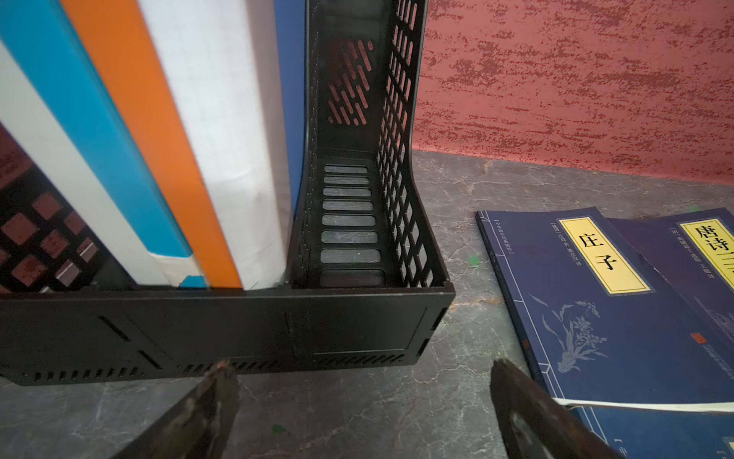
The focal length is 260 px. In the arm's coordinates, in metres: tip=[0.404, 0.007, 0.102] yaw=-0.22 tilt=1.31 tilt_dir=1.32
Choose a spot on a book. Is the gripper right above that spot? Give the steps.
Book: at (620, 346)
Going straight down, the gripper lands at: (349, 435)
Error right in the picture ≈ 0.203 m
Error up in the picture ≈ 0.050 m
Picture right, in the arm's axes = (cos(yaw), sin(yaw)) = (cos(-0.22), sin(-0.22)) = (0.976, -0.218)
Picture up, in the arm's axes = (-sin(yaw), cos(yaw)) = (0.218, 0.976)
Move = error right × picture right + error up × picture up = 0.203 × (0.976, -0.218) + 0.050 × (0.218, 0.976) = (0.209, 0.005) m
New position = tip + move = (0.404, 0.007) + (0.209, 0.005) = (0.613, 0.012) m
Distance to move = √(0.209² + 0.005²) = 0.209 m
Lined up (within 0.02 m)? 0.209 ≥ 0.02, so no
